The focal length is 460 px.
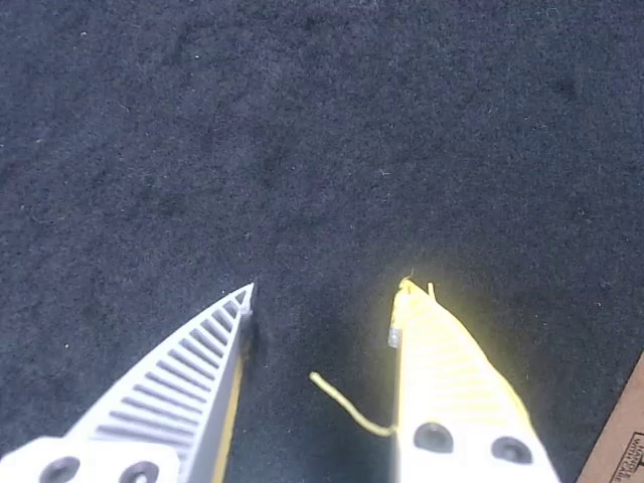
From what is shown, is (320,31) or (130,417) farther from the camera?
(320,31)

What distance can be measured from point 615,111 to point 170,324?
21.5 cm

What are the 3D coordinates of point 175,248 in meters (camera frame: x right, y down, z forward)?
(-0.050, 0.004, 0.171)

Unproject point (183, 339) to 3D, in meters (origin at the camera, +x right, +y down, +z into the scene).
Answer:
(-0.030, 0.024, 0.109)

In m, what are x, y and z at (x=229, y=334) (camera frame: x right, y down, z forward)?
(-0.020, 0.024, 0.113)

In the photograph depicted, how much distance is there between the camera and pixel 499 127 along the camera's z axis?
0.20 meters

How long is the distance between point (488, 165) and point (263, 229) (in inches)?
3.93

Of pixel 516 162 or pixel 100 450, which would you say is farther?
pixel 516 162

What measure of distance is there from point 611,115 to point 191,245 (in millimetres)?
195

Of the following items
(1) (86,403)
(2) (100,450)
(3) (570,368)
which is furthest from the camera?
(3) (570,368)

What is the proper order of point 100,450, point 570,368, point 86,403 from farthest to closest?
point 570,368 → point 86,403 → point 100,450

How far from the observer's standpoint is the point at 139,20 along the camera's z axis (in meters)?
0.19

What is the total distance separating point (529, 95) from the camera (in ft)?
0.68

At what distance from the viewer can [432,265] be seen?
18.3cm

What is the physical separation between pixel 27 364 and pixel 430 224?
155 mm

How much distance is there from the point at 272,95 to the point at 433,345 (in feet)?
0.41

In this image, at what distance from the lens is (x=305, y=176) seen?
0.18 meters

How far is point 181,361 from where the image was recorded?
0.10m

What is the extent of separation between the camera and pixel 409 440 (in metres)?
0.08

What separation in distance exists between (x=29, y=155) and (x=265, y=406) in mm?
126

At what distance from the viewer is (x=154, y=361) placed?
10.1 centimetres

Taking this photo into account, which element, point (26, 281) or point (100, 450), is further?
point (26, 281)

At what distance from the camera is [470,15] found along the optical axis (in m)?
0.21
